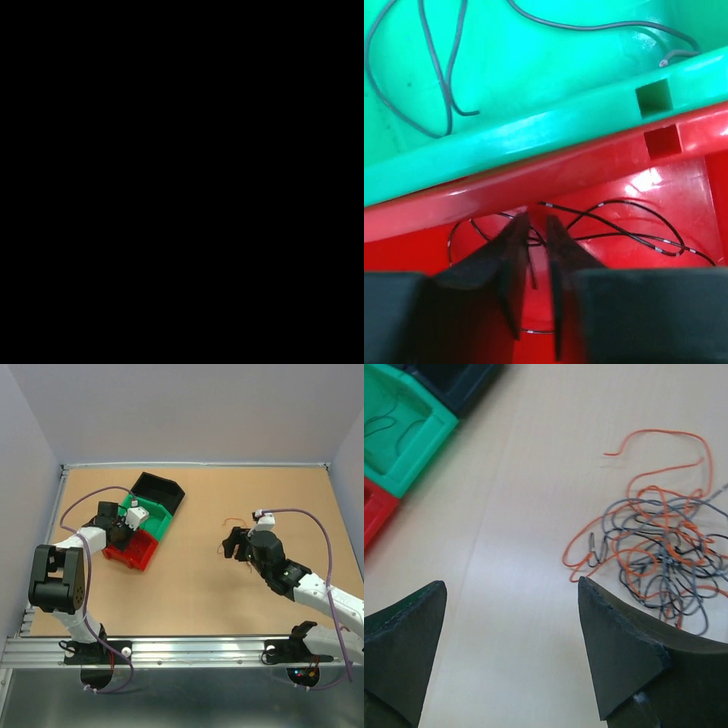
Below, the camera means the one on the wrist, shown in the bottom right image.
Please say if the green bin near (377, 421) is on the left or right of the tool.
Left, as far as I can tell.
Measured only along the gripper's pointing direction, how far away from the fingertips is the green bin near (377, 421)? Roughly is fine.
36 centimeters ahead.
